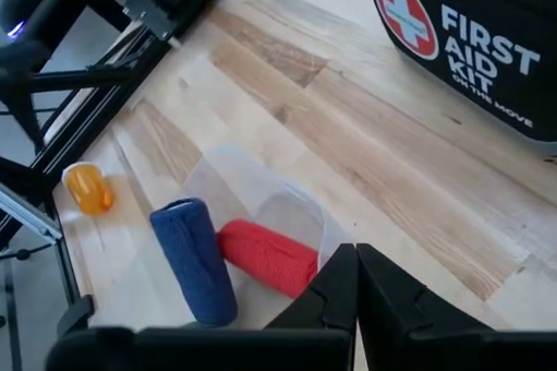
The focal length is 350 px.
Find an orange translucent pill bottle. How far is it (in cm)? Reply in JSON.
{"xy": [85, 182], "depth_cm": 45.5}
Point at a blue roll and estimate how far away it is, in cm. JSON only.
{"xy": [182, 224], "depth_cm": 25.8}
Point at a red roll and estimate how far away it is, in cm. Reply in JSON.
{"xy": [276, 260], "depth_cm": 26.4}
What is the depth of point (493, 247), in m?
0.237
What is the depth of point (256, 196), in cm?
35.2
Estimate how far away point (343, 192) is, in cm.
30.7
